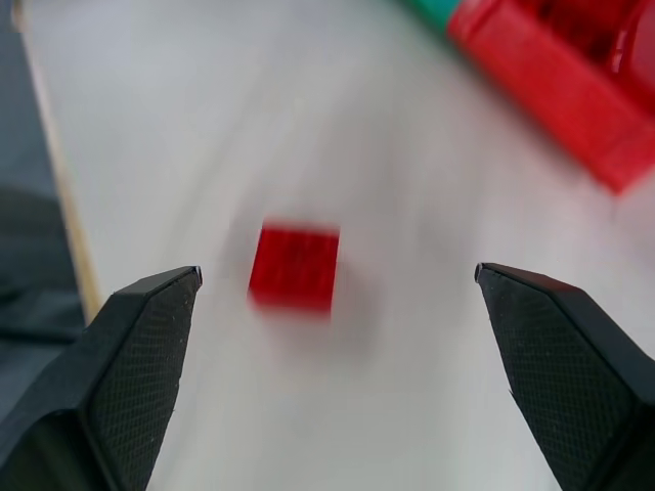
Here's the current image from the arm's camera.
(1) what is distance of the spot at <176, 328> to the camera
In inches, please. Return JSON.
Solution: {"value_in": 3.4}
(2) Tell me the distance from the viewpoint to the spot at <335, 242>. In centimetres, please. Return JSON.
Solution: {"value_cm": 15.7}
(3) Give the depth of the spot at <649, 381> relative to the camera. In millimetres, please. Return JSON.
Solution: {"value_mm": 57}
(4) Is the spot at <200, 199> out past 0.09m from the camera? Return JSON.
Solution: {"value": true}
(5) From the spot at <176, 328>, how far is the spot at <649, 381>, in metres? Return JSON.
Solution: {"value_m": 0.083}
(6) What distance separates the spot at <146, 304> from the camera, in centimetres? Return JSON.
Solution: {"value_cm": 7.2}
